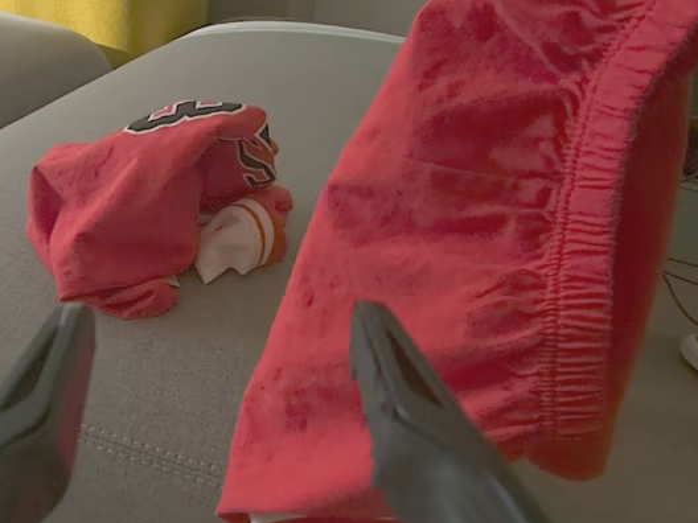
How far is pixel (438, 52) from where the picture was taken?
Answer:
195 millimeters
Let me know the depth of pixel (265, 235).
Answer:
440 millimeters
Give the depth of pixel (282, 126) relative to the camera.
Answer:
702 millimeters
